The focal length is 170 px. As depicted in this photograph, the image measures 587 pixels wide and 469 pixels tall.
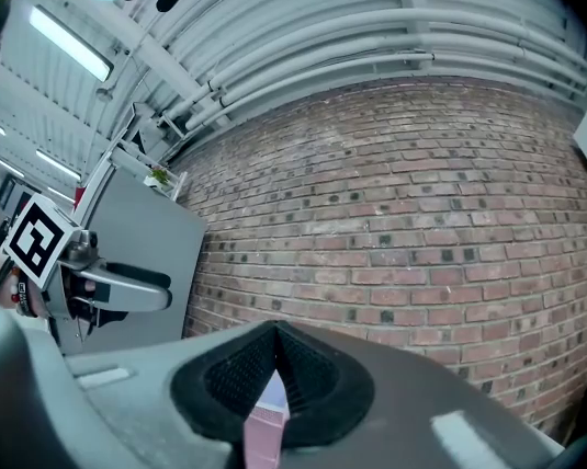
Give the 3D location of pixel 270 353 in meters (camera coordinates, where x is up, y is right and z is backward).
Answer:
(-0.077, -0.013, -0.092)

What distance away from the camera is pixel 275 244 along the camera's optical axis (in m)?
0.668

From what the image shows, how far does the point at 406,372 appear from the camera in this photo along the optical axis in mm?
49

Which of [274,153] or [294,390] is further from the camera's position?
[274,153]

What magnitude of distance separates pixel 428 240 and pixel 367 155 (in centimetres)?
42.8

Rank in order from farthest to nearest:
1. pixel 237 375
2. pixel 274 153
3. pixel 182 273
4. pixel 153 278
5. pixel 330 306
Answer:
pixel 274 153 → pixel 182 273 → pixel 330 306 → pixel 153 278 → pixel 237 375

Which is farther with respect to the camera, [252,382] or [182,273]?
[182,273]

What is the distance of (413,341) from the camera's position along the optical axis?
375mm

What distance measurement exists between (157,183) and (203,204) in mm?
418

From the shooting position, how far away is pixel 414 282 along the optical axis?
17.25 inches

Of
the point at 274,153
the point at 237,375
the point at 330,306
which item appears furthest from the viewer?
the point at 274,153

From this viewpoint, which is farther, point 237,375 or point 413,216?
point 413,216

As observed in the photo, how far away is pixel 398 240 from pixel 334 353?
1.776 feet

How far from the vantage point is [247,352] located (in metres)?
0.071

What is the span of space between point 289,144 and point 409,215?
72.1cm

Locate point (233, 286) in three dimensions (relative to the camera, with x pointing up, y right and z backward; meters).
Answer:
(-0.229, -0.261, -0.670)

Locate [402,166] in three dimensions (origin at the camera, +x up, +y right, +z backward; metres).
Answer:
(0.272, 0.436, -0.585)

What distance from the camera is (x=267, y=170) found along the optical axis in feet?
2.852

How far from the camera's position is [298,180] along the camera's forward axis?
0.752 metres

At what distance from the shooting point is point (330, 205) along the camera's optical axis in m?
0.641

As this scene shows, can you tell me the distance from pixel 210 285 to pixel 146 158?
108.1cm

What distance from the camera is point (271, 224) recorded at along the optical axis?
0.719m

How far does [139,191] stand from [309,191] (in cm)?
69.8
